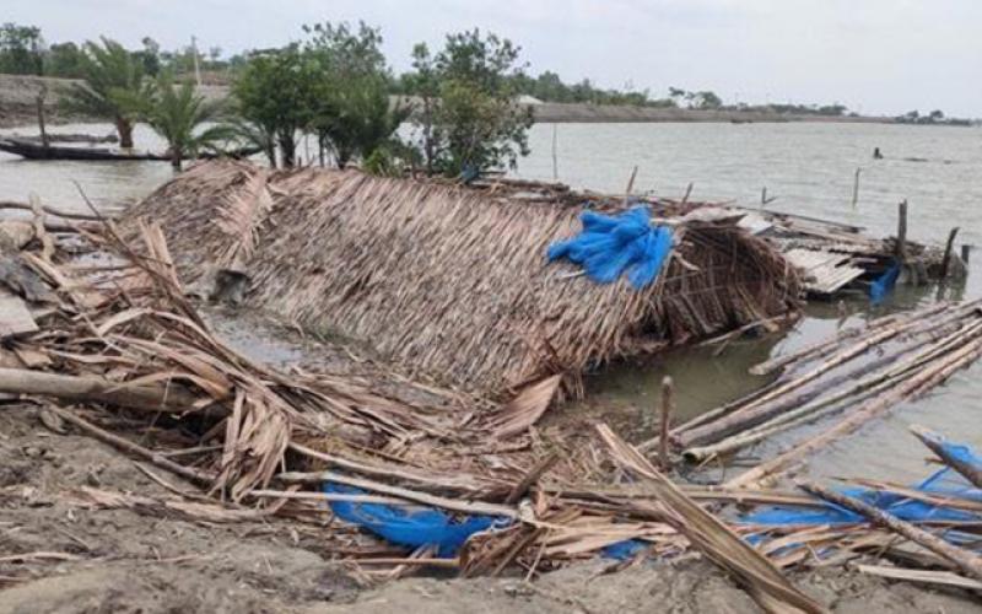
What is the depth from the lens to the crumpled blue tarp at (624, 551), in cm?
381.6
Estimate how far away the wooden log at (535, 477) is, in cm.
413.7
